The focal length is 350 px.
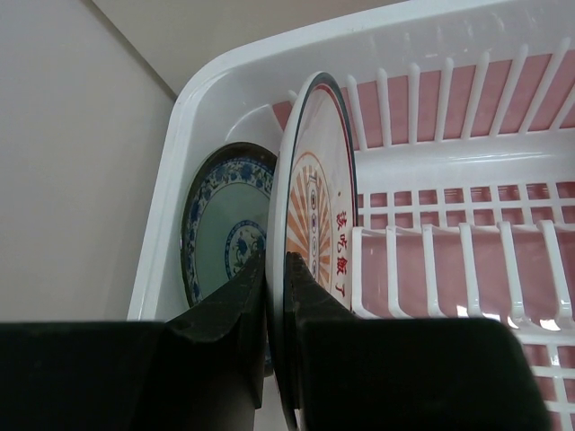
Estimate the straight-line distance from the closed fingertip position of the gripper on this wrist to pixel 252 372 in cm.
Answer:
7.0

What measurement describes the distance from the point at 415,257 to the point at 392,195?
0.209ft

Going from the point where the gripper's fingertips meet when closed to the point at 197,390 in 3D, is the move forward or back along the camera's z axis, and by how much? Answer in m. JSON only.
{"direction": "back", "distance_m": 0.101}

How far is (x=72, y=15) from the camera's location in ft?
1.117

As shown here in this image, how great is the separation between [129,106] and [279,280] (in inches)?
15.28

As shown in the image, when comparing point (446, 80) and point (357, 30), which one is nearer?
point (357, 30)

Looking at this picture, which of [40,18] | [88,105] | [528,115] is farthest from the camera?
[88,105]

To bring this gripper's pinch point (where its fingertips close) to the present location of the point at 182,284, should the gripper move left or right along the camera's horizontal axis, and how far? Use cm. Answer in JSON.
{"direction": "left", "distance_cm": 5.3}

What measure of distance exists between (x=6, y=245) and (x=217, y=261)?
201 millimetres

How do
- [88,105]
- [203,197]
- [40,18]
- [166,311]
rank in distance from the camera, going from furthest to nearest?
[88,105] > [40,18] > [203,197] > [166,311]

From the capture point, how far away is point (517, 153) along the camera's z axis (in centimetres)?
27.1

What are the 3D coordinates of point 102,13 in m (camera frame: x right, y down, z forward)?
(-0.194, -0.215, 0.359)

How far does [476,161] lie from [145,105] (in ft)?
1.240

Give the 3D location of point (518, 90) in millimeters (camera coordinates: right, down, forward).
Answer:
(146, -83, 221)

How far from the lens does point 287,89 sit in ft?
0.769

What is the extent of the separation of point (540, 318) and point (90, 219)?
0.401m

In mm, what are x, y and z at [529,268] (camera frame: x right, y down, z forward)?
(167, 34, 243)

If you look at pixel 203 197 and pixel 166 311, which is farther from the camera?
pixel 203 197

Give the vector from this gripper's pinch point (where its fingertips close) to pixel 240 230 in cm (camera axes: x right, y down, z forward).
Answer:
(-2.7, -1.0, 8.3)

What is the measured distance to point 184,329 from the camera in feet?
0.232

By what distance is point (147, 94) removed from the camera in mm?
439

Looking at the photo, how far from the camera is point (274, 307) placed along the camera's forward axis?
10.4 centimetres

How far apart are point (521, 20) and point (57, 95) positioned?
369 mm

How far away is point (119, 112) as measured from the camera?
15.63 inches

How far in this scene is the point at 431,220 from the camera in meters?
0.279

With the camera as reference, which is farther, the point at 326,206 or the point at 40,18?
the point at 40,18

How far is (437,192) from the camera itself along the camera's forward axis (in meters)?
0.285
